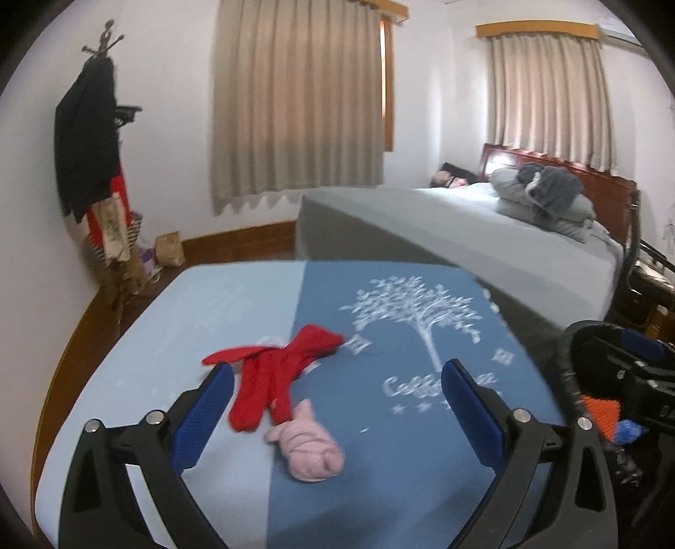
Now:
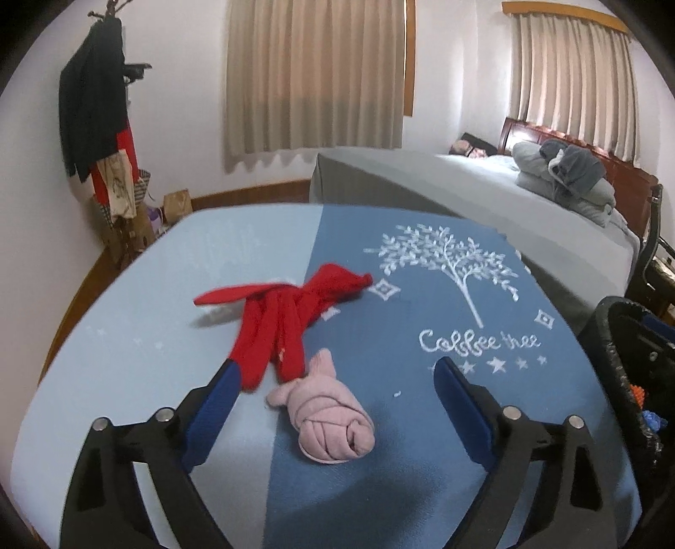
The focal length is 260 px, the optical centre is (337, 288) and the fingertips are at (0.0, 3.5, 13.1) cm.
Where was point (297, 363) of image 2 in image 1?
[285, 409]
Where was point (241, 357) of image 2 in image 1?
[243, 405]
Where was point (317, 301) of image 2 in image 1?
[300, 359]
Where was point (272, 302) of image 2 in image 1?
[264, 362]
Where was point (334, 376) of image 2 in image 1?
[314, 419]
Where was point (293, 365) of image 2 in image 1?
[283, 411]
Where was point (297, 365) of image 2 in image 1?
[286, 411]
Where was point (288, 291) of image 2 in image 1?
[277, 352]
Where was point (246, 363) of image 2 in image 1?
[247, 410]
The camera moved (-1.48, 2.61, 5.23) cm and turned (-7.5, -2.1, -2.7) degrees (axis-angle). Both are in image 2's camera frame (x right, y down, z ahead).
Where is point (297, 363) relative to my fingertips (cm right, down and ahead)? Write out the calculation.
Same point in image 1: (285, 409)
Lens distortion: small
Corrected for the turn = (285, 409) rotated by (7.5, 2.1, 2.7) degrees = (293, 367)
Disparity in x = 293 - 297 = -4 px, too small to triangulate
Estimated depth ~ 16.2 cm
Right of the camera ~ -2.6 cm
Down from the camera ~ 4.9 cm
From the fingertips = (right, down, depth) - fingertips = (-2.6, 4.9, 16.2) - (0.0, 3.5, 13.1) = (-2.6, 1.4, 3.1) cm
Between the fingers? no
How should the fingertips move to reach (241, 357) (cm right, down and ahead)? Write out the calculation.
Same point in image 1: (243, 405)
Lens distortion: too large to triangulate
Estimated depth ~ 16.3 cm
Right of the camera ~ -6.5 cm
Down from the camera ~ 4.6 cm
From the fingertips = (right, down, depth) - fingertips = (-6.5, 4.6, 16.3) - (0.0, 3.5, 13.1) = (-6.5, 1.1, 3.2) cm
Between the fingers? no
